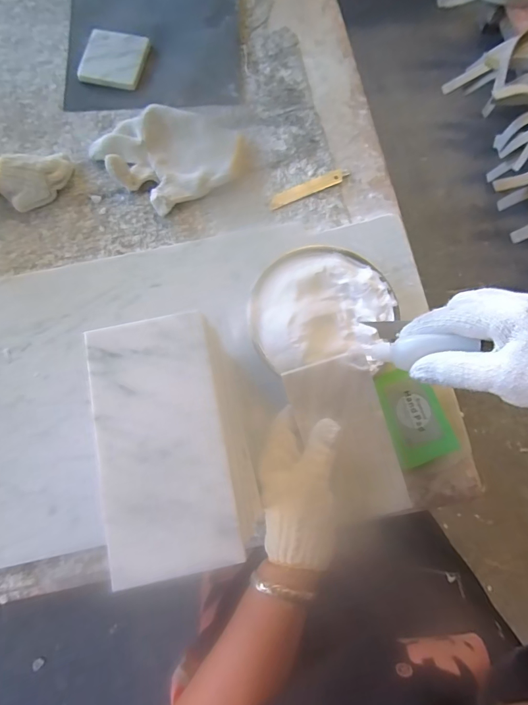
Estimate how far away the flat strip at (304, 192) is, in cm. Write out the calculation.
Edge pixels: (269, 204), (348, 171)
Real span ≈ 10.1 cm
Apparent span = sqrt((348 - 269)^2 + (204 - 171)^2) = 86 px
Focal length ≈ 400 px
Depth = focal length * real span / apparent span = 400 * 10.1 / 86 = 47.0 cm
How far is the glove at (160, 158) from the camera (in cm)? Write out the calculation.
Edge pixels: (89, 155), (242, 138)
Real span ≈ 18.1 cm
Apparent span = sqrt((242 - 89)^2 + (155 - 138)^2) = 154 px
Depth = focal length * real span / apparent span = 400 * 18.1 / 154 = 47.0 cm
